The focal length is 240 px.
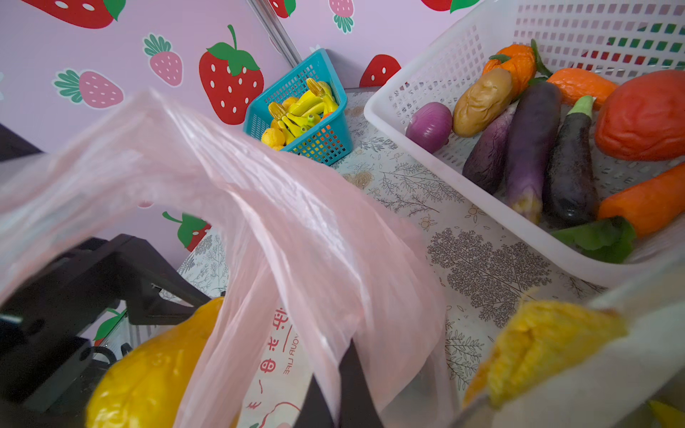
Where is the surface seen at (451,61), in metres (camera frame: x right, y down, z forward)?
(0.178, -0.216, 0.377)

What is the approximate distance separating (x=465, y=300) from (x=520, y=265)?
0.218 feet

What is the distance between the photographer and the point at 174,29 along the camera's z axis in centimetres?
55.1

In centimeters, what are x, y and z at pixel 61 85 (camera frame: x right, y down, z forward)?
(-53.4, -22.2, 46.3)

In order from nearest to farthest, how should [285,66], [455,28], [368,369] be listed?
[368,369] < [455,28] < [285,66]

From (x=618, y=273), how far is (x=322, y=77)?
67.0 cm

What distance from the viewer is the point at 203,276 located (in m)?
0.543

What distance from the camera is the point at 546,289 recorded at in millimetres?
232

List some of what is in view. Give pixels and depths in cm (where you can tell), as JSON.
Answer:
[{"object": "yellow toy fruit", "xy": [148, 370], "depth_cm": 11.9}, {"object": "yellow handle", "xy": [548, 334]}]

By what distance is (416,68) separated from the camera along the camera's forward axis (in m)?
0.369

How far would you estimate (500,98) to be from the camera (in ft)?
0.983

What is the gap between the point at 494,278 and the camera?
25.8cm

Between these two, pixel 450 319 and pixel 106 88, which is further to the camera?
pixel 106 88

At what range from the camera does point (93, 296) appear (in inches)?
6.07

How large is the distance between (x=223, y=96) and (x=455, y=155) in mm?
604

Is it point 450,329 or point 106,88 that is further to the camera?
point 106,88

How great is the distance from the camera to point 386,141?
0.469m

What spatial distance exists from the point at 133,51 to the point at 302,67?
0.370m
